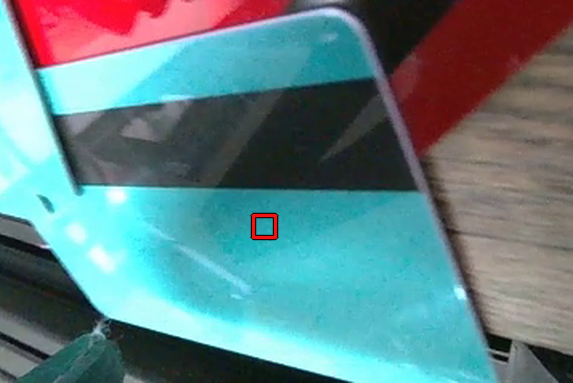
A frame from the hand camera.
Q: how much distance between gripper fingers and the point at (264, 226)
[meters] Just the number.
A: 0.031
